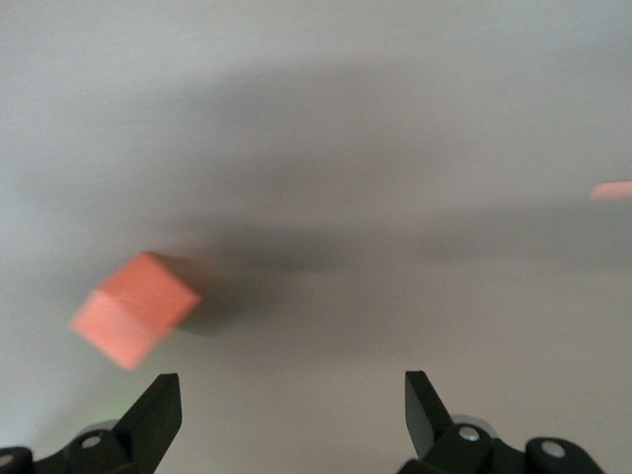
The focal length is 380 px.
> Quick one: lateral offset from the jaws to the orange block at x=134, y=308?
My estimate is 130mm left.
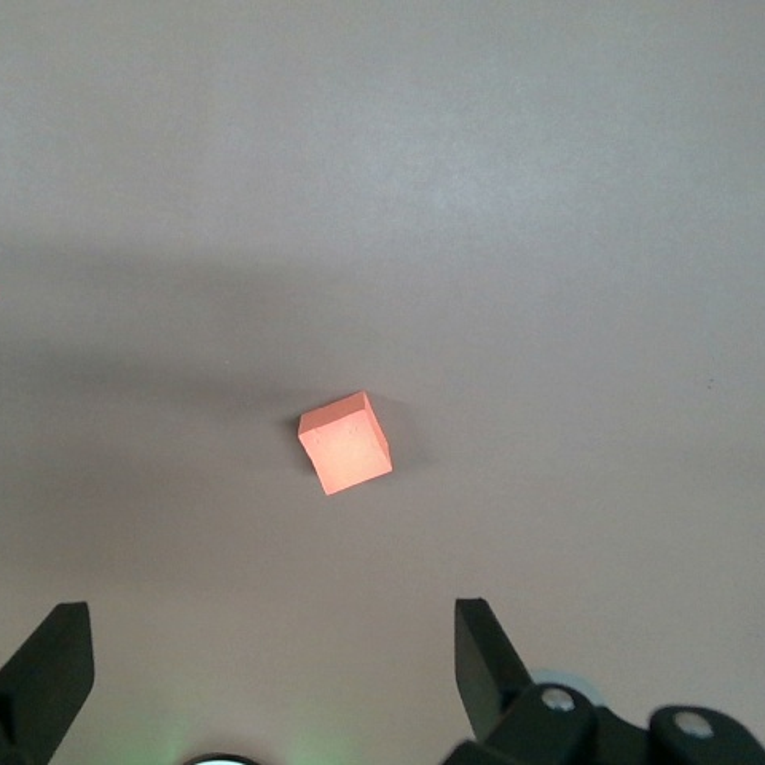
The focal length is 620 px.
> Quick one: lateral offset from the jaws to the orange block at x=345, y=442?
My estimate is 39mm right.
